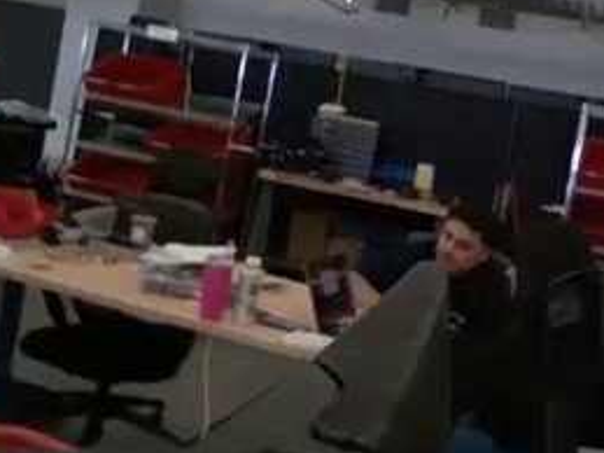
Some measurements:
In the depth comparison of pixel (416, 29) and pixel (381, 444), the closer one is pixel (381, 444).
Seen from the camera, of pixel (502, 10) and pixel (288, 393) the further one is pixel (502, 10).
Along the camera's viewing axis, pixel (271, 178) is 4.85 m out.
